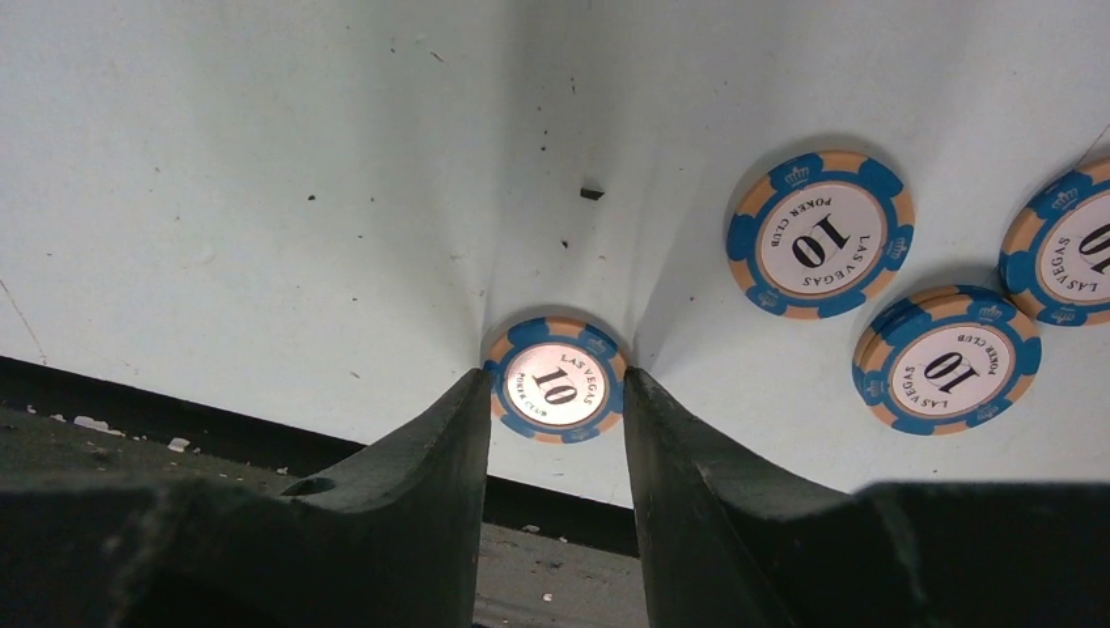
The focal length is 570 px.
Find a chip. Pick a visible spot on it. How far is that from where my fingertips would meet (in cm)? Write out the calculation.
Where the fingertips would meet: pixel (557, 381), depth: about 14.9 cm
Chip: pixel (818, 241), depth: about 12.6 cm
Ahead = object depth - fingertip depth = 12.6 - 14.9 = -2.3 cm
Right of the fingertips: about 5.9 cm
Down from the fingertips: about -3.4 cm
Total distance = sqrt(ahead^2 + right^2 + down^2) = sqrt((-2.3)^2 + 5.9^2 + (-3.4)^2) = 7.2 cm
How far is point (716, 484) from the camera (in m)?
0.074
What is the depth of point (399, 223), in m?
0.134
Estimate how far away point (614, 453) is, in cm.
16.4
